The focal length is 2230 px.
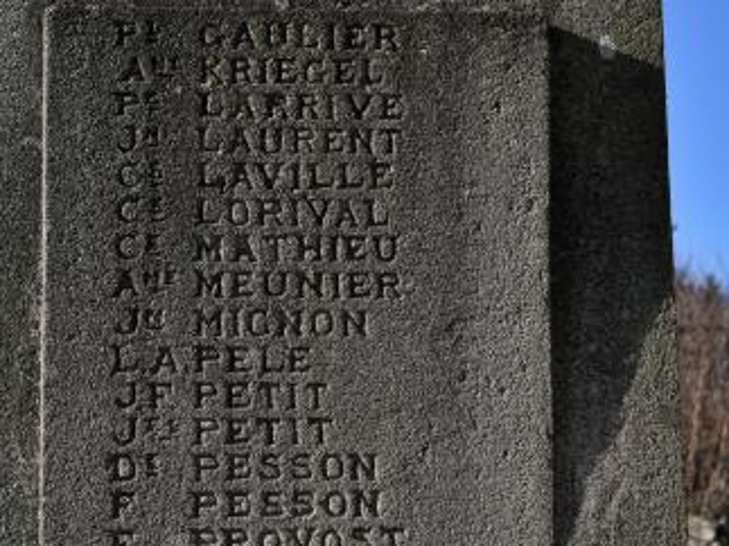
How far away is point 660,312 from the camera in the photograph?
4.63 metres

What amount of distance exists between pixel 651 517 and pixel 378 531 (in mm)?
560

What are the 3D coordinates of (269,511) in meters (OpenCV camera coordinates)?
(-0.19, 0.48, 4.48)

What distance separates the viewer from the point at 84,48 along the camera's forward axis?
454 cm

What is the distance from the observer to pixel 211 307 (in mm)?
4503

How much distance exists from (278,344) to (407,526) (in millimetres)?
450

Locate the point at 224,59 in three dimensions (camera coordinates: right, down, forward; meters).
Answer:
(-0.29, -0.44, 4.61)

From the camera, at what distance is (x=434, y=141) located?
4.63 metres

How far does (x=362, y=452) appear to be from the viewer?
4472 mm

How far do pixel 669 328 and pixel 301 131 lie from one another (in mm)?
861

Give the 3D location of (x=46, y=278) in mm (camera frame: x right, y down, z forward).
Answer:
(-640, 11, 4456)

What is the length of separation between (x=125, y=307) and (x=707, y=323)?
27.7 metres

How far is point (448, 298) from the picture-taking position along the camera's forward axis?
4538 mm

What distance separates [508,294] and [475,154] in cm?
30

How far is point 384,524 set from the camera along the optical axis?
446 cm

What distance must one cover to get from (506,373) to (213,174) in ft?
2.38

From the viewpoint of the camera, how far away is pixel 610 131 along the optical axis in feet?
15.4

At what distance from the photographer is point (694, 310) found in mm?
32065
